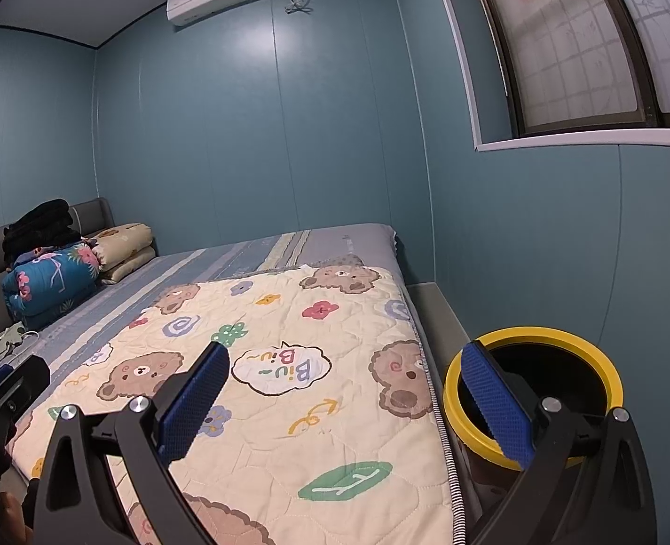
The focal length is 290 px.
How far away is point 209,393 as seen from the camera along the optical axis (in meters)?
0.097

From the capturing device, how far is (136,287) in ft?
4.289

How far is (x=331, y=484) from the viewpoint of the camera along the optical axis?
0.261 meters

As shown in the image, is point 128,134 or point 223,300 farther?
point 128,134

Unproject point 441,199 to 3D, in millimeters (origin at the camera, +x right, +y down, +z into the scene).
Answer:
(593, -402, 1496)

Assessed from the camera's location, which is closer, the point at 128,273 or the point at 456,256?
the point at 456,256

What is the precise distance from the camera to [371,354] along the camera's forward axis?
0.488 metres

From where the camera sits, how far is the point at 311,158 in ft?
5.656

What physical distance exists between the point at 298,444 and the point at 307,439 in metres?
0.014

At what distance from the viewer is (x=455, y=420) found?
28.9 cm

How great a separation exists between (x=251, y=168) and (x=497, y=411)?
1943mm

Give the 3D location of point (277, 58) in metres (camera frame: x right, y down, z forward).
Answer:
(-0.395, -1.400, 1.497)

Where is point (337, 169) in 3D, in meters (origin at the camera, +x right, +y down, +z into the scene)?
(0.015, -0.643, 1.736)

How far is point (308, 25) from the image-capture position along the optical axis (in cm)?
139.2

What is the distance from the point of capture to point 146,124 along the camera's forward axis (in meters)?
1.689

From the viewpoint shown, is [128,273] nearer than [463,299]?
No

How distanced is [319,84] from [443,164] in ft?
3.078

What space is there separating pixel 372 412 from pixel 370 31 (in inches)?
79.76

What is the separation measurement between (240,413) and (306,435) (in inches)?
5.03

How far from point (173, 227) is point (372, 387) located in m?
2.086

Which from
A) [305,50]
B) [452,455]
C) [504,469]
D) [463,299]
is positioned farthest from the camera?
[305,50]

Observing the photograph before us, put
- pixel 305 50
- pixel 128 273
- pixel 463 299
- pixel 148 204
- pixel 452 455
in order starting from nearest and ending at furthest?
pixel 452 455 < pixel 463 299 < pixel 305 50 < pixel 128 273 < pixel 148 204

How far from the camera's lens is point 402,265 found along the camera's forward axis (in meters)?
1.913
